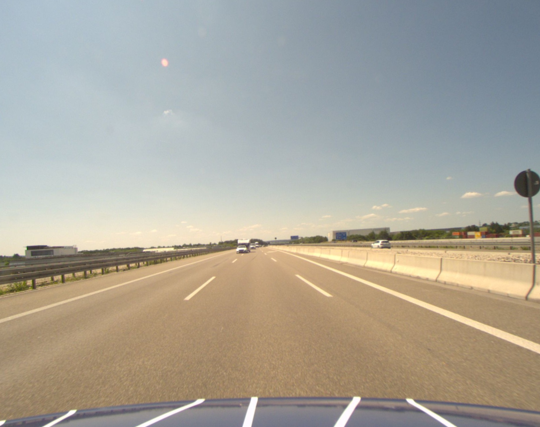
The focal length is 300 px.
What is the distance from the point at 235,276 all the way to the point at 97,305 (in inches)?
304

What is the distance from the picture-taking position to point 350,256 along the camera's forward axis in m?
20.8

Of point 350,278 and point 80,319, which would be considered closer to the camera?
point 80,319

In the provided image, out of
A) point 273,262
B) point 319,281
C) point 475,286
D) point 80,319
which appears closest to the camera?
point 80,319

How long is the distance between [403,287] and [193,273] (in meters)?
11.9

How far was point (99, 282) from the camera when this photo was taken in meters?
14.5

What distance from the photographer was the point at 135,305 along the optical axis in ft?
27.7

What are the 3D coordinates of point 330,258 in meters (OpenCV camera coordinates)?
(5.01, 3.86, 25.43)

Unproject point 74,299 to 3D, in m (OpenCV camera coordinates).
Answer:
(-6.67, 2.92, 9.70)

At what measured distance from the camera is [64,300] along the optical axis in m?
9.59

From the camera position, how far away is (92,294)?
10605mm

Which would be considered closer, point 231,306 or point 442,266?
point 231,306

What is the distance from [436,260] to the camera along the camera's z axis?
39.5 feet

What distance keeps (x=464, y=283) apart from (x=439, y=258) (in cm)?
348

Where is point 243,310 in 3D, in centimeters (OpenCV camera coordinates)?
(-69, 244, 737)

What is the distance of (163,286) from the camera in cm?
1249

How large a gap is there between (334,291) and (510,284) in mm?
4529

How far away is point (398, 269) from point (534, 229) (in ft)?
18.5

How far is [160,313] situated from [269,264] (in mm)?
16120

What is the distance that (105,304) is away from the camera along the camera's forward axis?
8.68 metres

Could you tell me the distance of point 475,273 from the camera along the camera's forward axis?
9005mm

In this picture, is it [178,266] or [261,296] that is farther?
[178,266]

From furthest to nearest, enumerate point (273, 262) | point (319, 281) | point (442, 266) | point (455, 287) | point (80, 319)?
point (273, 262), point (319, 281), point (442, 266), point (455, 287), point (80, 319)
